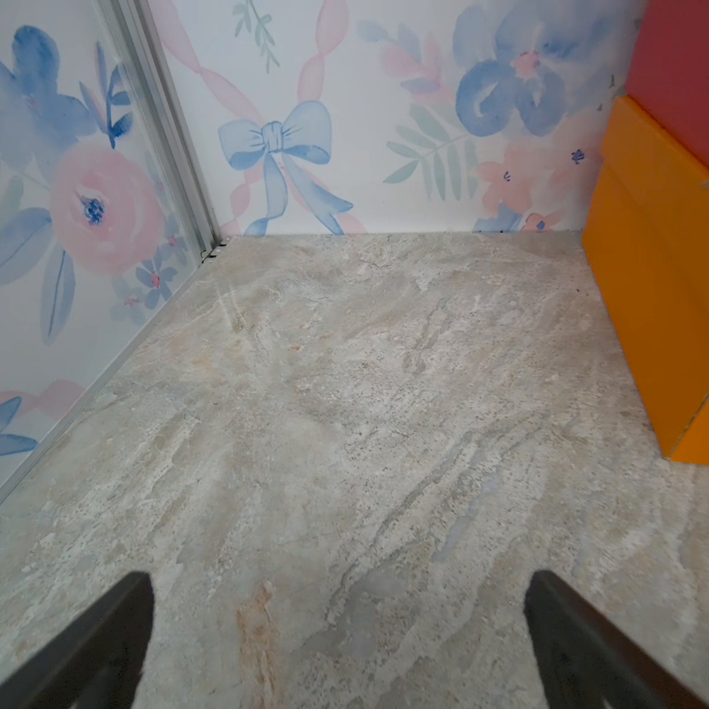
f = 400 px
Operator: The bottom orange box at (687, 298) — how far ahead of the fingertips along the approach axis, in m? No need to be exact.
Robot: The bottom orange box at (687, 298): 0.13 m.
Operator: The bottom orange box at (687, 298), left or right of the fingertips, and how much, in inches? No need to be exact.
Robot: 7 in right.
